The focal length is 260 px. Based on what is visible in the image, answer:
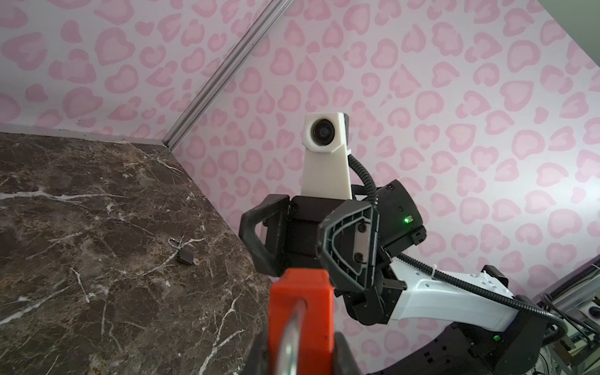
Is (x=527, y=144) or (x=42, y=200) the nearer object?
(x=42, y=200)

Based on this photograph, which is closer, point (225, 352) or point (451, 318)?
point (451, 318)

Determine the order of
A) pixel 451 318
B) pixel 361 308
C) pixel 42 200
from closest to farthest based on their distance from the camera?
1. pixel 361 308
2. pixel 451 318
3. pixel 42 200

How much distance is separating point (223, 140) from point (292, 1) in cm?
41.4

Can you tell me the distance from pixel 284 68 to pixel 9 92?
0.572 m

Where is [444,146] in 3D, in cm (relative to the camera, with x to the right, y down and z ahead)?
(38.6, -10.2, 70.1)

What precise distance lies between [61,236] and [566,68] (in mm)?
1077

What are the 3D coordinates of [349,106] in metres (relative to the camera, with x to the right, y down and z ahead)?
(0.138, -0.211, 0.738)

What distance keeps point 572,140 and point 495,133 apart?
16.7 centimetres

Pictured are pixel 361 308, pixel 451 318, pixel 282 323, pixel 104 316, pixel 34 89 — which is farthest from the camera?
pixel 34 89

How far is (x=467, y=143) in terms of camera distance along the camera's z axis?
0.690m

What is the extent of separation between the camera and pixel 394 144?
726 mm

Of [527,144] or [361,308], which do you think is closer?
[361,308]

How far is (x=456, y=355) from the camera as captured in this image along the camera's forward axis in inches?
15.29

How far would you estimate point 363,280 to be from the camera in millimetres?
196

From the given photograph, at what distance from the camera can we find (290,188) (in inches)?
31.37

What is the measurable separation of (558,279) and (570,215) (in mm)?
155

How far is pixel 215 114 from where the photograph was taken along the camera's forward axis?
2.690ft

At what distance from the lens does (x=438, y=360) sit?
403mm

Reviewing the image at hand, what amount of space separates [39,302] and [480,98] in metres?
0.928

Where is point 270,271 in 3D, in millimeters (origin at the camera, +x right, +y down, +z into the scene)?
(-24, 63, 204)

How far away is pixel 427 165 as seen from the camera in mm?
714

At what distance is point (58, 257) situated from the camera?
0.362m
